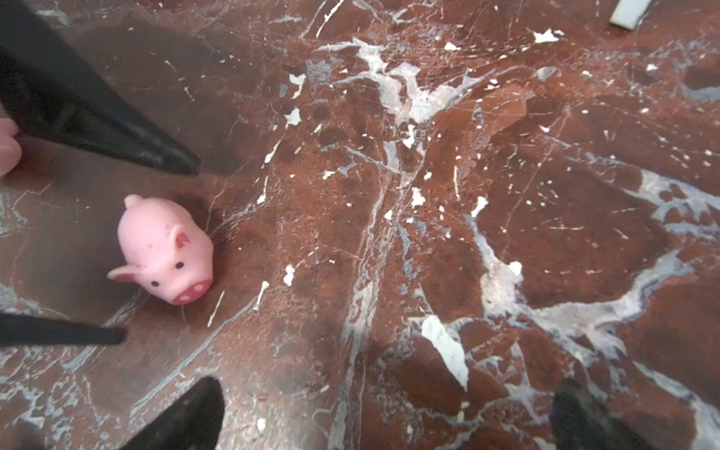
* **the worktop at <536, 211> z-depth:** 14.2 cm
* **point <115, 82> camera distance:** 22.1 cm
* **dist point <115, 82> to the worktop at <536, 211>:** 26.1 cm
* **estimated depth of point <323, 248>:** 15.7 cm
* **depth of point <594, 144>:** 14.5 cm
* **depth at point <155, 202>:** 15.4 cm
